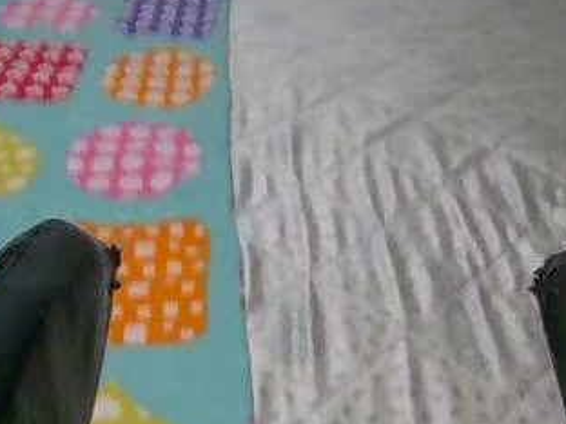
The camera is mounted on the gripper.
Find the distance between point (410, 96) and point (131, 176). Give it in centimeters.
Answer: 33.9 cm.
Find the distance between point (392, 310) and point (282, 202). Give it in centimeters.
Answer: 15.9 cm.
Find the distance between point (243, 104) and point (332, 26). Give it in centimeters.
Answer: 23.2 cm.
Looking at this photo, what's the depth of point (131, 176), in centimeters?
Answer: 69.4 cm.
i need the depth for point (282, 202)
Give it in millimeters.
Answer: 685 mm.
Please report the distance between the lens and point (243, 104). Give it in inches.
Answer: 32.1 in.
